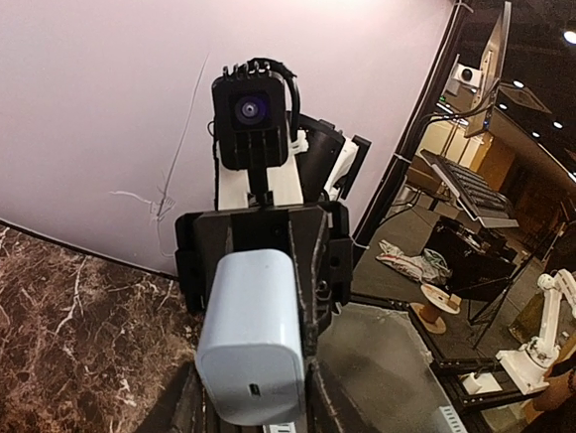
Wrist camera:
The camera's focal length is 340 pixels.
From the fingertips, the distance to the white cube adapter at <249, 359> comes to 0.021 metres.
